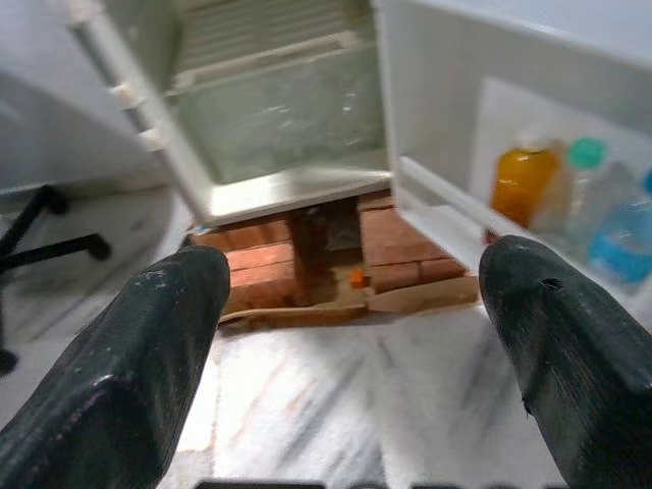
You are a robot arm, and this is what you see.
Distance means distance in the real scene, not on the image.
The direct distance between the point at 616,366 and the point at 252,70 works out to 717 millimeters.
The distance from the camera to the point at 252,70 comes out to 683 millimeters.
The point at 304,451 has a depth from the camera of 766 millimeters.
